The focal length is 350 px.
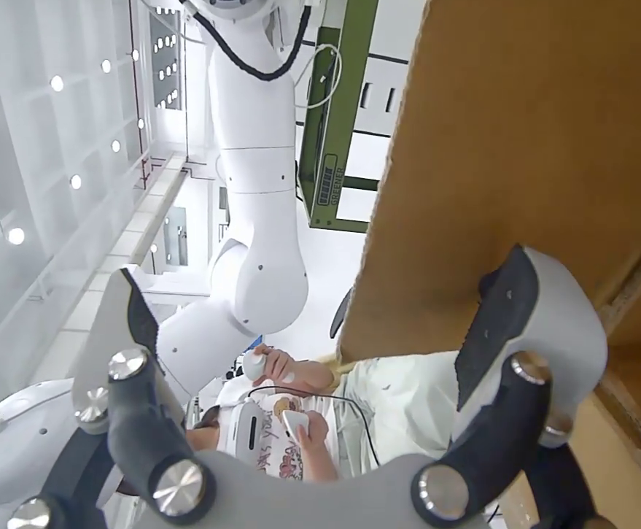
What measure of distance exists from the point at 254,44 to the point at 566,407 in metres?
0.329

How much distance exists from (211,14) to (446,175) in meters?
0.277

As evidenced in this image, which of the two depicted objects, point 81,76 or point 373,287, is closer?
point 373,287

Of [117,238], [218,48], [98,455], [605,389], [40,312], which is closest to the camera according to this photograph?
[98,455]

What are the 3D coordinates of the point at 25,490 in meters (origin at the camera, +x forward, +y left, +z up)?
(0.280, 0.247, -0.190)

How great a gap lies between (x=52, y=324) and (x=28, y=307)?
23.25 inches

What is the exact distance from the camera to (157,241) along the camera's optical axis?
274.25 inches

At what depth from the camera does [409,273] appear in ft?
0.388

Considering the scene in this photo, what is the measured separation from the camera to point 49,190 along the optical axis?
5.087 m

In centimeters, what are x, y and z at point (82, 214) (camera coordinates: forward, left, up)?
(594.6, 415.0, 86.4)

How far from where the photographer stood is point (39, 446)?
294 millimetres

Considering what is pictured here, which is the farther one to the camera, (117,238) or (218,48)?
(117,238)

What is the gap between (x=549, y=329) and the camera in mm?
76

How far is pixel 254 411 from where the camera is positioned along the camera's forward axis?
3.159 feet

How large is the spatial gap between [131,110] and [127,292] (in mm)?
8084

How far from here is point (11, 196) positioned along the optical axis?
4455 mm

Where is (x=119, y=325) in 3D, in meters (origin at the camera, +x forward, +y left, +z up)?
(0.095, 0.055, -0.017)

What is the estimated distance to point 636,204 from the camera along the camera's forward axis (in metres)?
0.110

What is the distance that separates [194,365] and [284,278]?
0.433 feet

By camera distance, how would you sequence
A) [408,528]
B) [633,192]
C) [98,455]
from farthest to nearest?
[633,192]
[98,455]
[408,528]

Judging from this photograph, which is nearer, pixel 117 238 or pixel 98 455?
pixel 98 455

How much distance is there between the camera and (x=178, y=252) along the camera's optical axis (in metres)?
7.136

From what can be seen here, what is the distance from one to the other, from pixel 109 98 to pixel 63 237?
2.618 m
